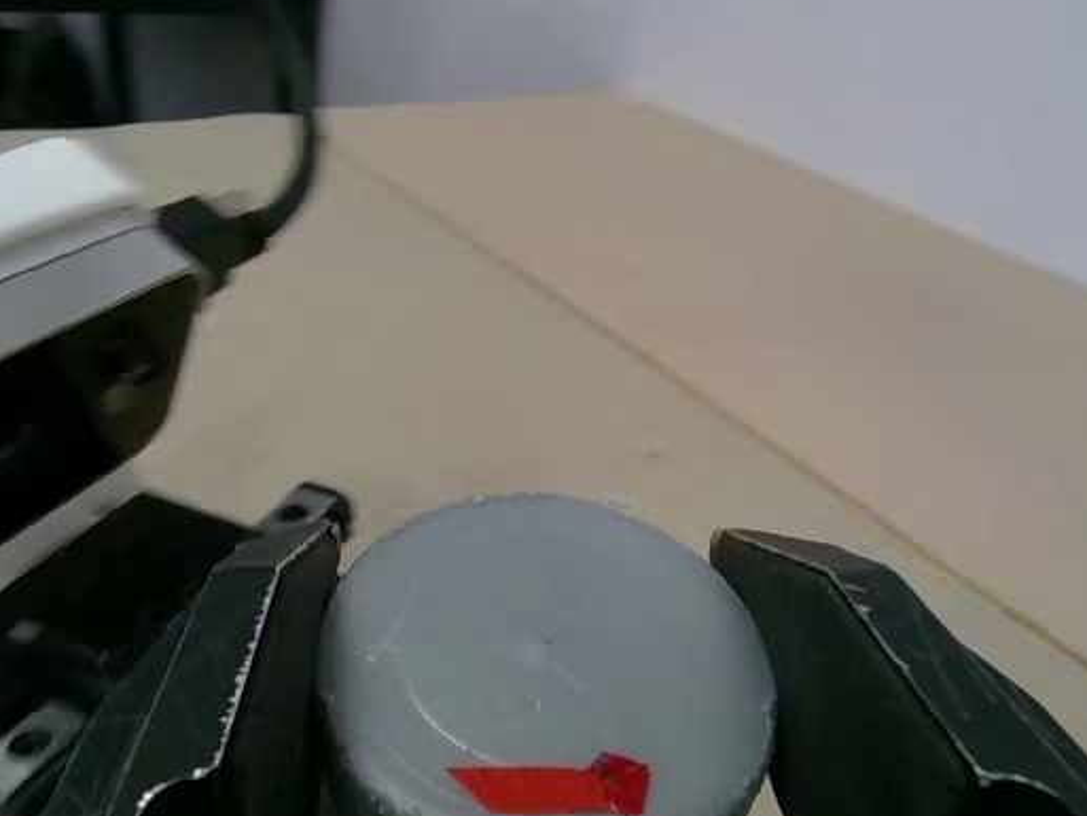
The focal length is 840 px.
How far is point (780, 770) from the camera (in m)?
0.085
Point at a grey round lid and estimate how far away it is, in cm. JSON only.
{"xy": [537, 668], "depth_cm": 8.1}
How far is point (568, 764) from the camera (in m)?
0.074
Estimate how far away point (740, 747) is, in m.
0.076
